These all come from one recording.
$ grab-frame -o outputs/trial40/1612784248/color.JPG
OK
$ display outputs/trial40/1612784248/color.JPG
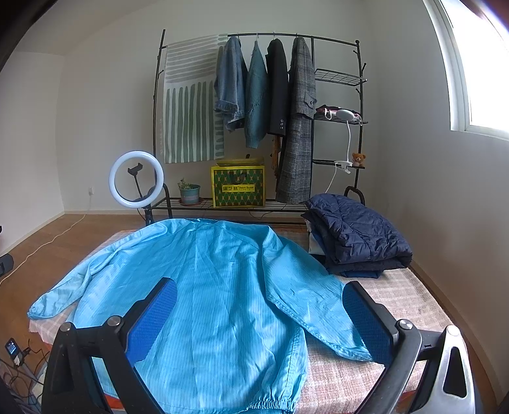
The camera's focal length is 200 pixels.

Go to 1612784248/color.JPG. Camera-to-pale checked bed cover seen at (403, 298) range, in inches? 15.5
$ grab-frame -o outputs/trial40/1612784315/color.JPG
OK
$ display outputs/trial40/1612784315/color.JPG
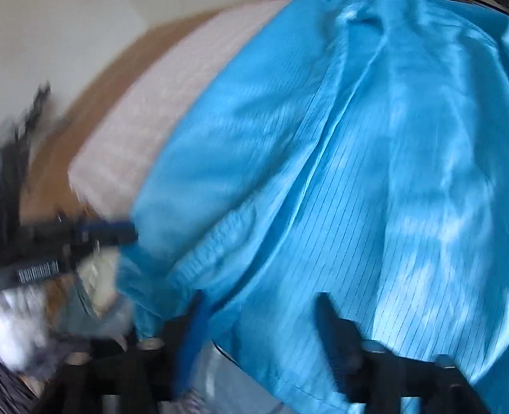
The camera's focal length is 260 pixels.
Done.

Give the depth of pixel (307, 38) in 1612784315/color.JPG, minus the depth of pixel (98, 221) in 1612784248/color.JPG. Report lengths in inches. -53.4
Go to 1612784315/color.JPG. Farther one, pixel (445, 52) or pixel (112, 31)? pixel (112, 31)
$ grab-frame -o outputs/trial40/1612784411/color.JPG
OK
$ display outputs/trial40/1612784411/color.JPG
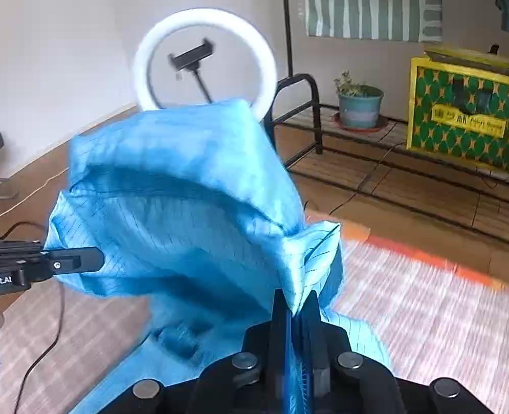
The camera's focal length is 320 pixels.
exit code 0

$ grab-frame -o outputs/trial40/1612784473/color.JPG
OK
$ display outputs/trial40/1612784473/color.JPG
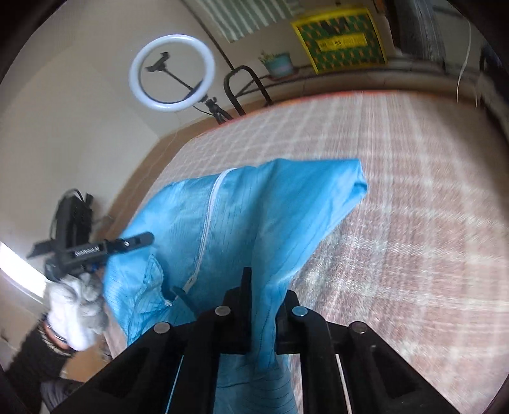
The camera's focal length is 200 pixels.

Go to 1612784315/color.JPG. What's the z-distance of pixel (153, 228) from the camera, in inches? 7.9
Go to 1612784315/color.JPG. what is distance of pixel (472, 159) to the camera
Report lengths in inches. 5.8
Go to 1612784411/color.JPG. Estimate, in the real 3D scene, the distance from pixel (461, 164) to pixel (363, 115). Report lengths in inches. 13.3
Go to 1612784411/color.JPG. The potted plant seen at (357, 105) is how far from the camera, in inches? 35.3
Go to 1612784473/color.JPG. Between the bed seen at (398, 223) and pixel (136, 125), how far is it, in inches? 114.6
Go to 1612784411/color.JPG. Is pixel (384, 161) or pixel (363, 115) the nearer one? pixel (363, 115)
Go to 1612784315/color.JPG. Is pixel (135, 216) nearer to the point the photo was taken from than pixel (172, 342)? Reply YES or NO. NO
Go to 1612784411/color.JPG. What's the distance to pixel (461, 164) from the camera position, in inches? 28.2
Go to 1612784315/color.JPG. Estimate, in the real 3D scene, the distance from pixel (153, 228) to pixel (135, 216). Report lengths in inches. 1.2
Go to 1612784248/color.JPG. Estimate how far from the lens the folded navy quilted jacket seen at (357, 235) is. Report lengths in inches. 20.3
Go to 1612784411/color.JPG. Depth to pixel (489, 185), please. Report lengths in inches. 37.1
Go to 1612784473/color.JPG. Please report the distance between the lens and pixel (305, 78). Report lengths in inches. 27.6
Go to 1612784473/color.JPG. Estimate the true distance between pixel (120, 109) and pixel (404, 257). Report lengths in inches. 117.1
